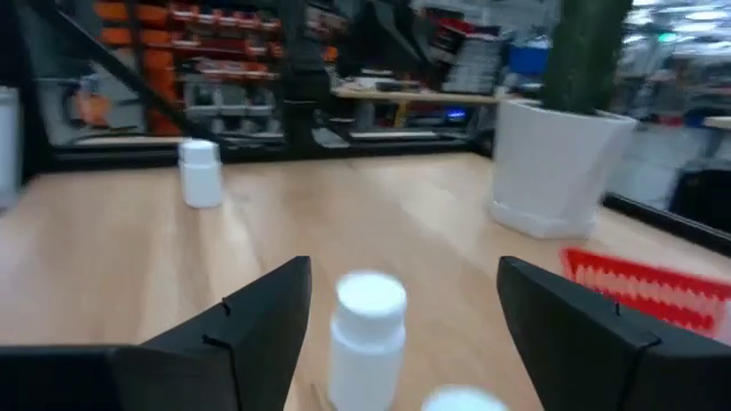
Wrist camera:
If the image were mirrored left to right before planning, on which side, left or right, would the red basket at (683, 298) appear?
Left
Suppose the red basket at (683, 298) gets bumped leftward in the photo. Does that move it toward the centre?
Yes
